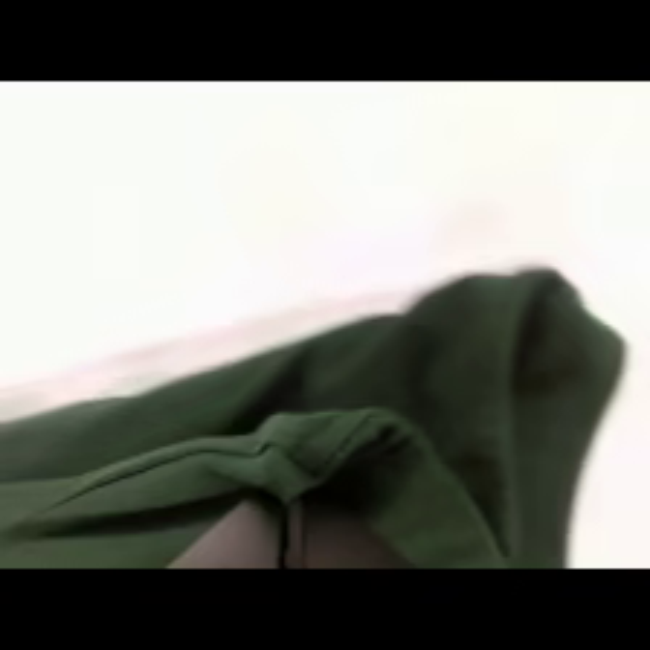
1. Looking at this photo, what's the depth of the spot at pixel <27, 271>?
Approx. 33.4 cm
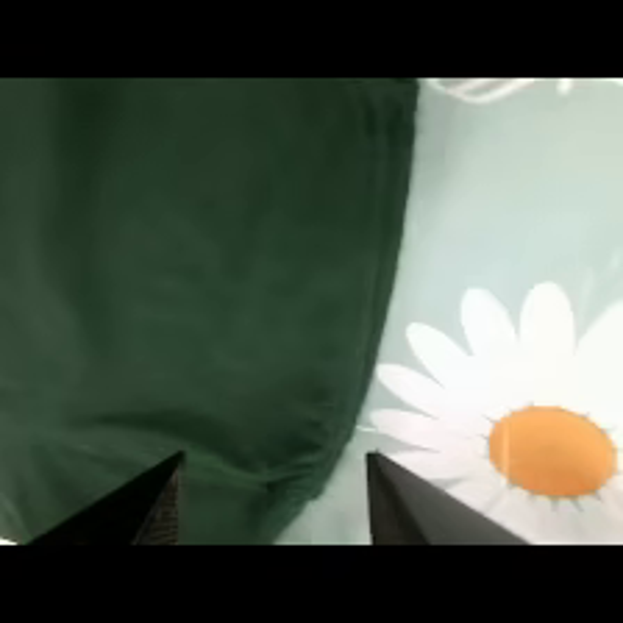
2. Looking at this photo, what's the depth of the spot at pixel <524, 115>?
Approx. 16.3 cm
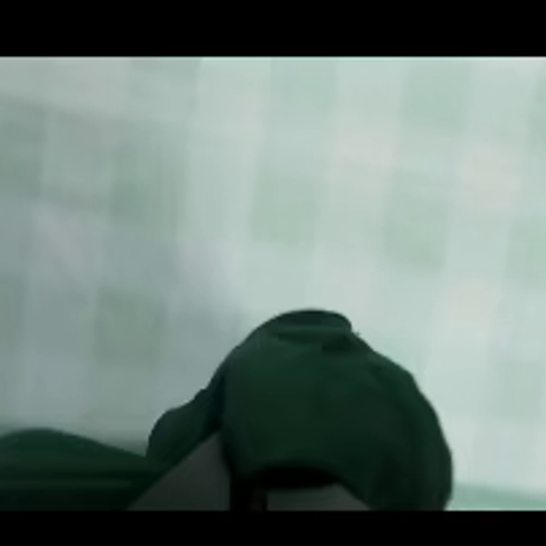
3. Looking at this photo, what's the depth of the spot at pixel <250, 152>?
Approx. 37.5 cm
